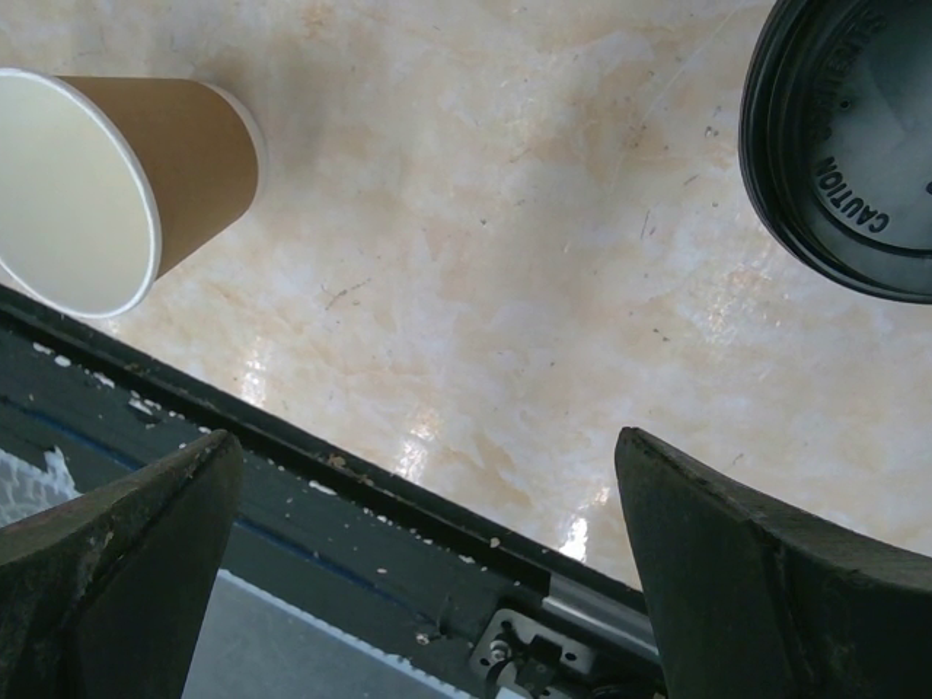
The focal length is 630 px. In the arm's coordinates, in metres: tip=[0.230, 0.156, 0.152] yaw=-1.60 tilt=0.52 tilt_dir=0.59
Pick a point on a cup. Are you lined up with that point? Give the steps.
Cup: pixel (107, 166)
Spot straight below the gripper: (537, 265)
Offset right in the image ≈ -0.127 m
Offset up in the image ≈ 0.048 m
Image right, in the arm's axes = (cos(yaw), sin(yaw)) = (cos(-1.60), sin(-1.60)) = (-0.029, -1.000)
Image up, in the arm's axes = (-sin(yaw), cos(yaw)) = (1.000, -0.029)
Move = offset right × image right + offset up × image up = -0.127 × (-0.029, -1.000) + 0.048 × (1.000, -0.029) = (0.052, 0.126) m
New position = tip + move = (0.230, 0.156) + (0.052, 0.126) = (0.282, 0.282) m
Length of the move = √(0.052² + 0.126²) = 0.136 m
Lined up (within 0.02 m)? 0.136 ≥ 0.02, so no
